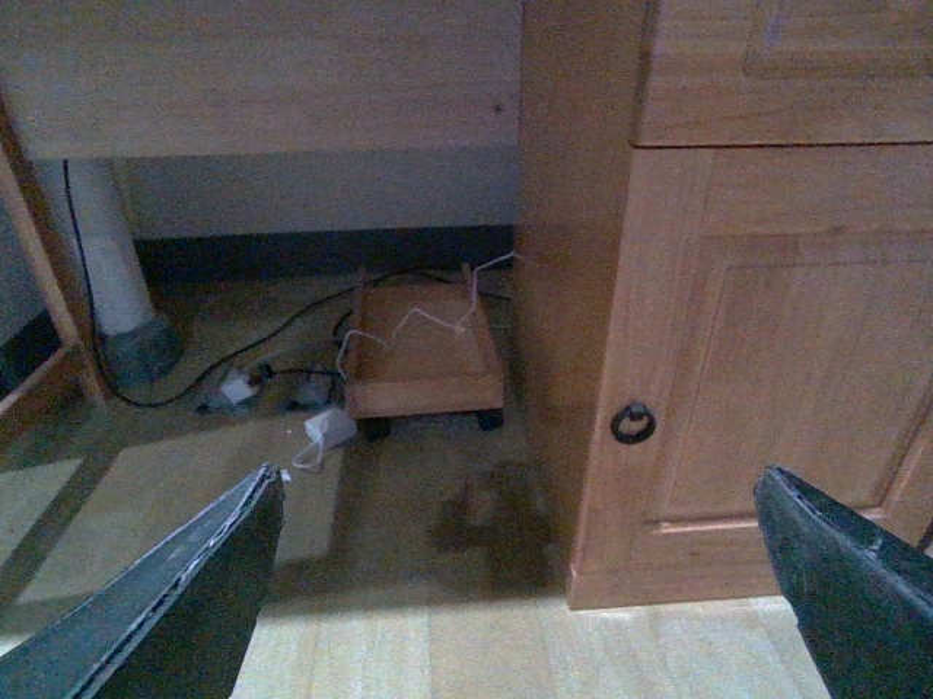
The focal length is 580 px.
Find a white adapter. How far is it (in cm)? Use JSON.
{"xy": [331, 425], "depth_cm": 98.3}
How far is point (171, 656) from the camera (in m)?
0.069
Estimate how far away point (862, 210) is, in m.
0.442
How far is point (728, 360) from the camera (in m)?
0.512
